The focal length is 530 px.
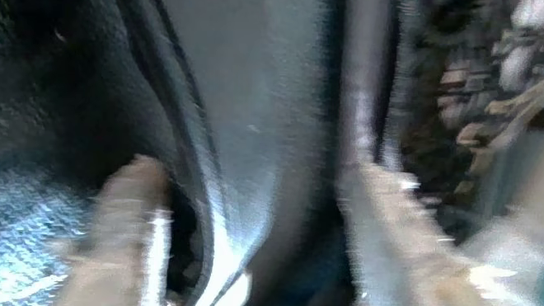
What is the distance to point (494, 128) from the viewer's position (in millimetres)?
748

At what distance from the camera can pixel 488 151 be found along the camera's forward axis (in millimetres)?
764

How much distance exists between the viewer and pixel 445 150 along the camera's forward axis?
30.10 inches

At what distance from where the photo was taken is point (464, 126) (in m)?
0.74

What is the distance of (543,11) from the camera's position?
70.9 centimetres
